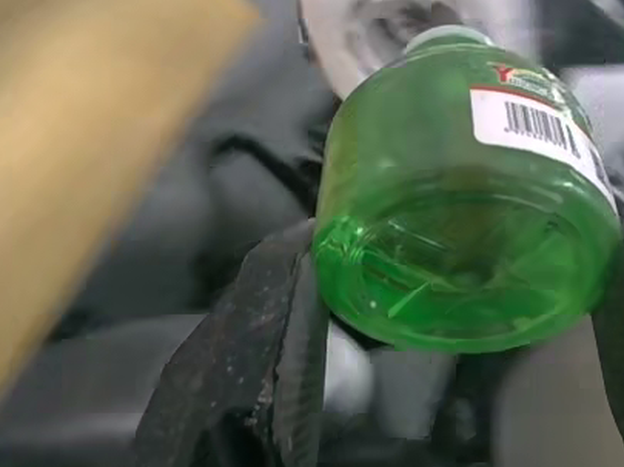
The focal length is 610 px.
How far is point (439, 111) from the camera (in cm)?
8.3
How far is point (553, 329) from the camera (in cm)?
9.2
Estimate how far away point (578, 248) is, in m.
0.082
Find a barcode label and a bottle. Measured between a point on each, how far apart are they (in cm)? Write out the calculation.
Barcode label: pixel (507, 120), depth: about 8.1 cm
Bottle: pixel (466, 238), depth: about 8.2 cm
Difference across the image: about 1.7 cm
Depth difference = 8.2 - 8.1 = 0.1 cm
Total distance = sqrt(difference across the image^2 + depth difference^2) = sqrt(1.7^2 + 0.1^2) = 1.7 cm
